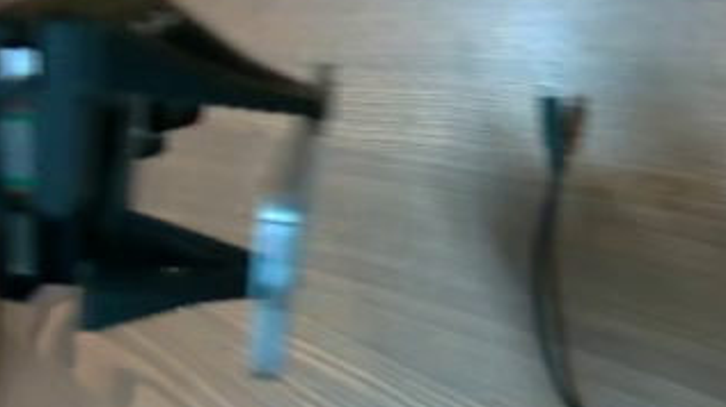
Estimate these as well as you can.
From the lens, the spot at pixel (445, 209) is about 16.4 in away.
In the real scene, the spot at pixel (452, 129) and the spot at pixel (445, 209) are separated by 1.8 in, point to point.
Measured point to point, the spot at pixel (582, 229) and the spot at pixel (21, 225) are 9.2 in apart.
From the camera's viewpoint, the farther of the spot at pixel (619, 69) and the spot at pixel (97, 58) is the spot at pixel (619, 69).
